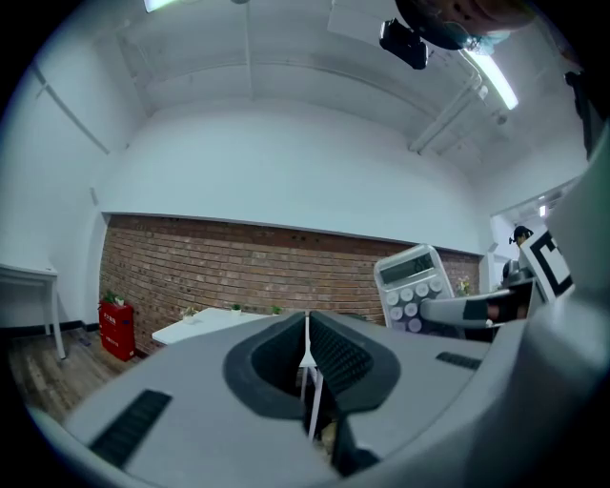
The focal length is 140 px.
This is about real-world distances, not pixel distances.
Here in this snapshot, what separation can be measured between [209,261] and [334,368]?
1212 millimetres

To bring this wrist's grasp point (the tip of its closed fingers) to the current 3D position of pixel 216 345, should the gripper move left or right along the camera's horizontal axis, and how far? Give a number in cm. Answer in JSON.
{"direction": "left", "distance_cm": 5.1}

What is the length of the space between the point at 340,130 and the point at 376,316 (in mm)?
1900

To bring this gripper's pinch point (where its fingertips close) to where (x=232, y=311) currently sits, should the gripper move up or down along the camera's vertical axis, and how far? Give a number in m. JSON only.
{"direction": "down", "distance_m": 0.404}

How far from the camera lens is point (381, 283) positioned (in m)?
0.186

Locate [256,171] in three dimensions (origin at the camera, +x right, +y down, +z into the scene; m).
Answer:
(-0.395, -0.586, 1.056)

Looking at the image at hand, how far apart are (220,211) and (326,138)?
1.189m

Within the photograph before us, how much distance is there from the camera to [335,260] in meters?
1.157

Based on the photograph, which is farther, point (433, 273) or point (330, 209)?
point (330, 209)

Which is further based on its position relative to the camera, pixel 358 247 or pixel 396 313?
pixel 358 247

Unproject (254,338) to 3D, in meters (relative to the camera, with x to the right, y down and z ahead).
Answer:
(-0.027, 0.050, 0.065)

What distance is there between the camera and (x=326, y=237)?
3.880 feet

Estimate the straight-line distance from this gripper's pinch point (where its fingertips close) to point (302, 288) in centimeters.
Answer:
100.5

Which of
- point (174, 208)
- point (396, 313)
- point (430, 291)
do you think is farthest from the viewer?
point (174, 208)

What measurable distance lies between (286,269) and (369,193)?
0.969 metres

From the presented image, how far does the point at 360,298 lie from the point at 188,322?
3.940ft

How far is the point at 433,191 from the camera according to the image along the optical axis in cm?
137.9

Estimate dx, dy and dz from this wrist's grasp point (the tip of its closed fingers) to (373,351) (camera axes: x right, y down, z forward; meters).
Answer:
(0.023, -0.004, -0.057)

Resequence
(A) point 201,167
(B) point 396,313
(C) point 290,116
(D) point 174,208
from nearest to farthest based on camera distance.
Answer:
(B) point 396,313 → (D) point 174,208 → (A) point 201,167 → (C) point 290,116

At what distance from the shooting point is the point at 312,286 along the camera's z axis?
1.085 m

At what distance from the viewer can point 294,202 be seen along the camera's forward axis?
3.448 feet

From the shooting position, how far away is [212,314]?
0.809 meters

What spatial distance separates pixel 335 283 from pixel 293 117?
5.602 feet

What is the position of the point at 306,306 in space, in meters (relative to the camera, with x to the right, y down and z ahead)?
(0.005, 0.483, 1.047)

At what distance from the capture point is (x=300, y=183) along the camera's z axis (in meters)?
1.090

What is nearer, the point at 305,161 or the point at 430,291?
the point at 430,291

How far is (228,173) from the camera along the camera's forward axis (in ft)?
3.332
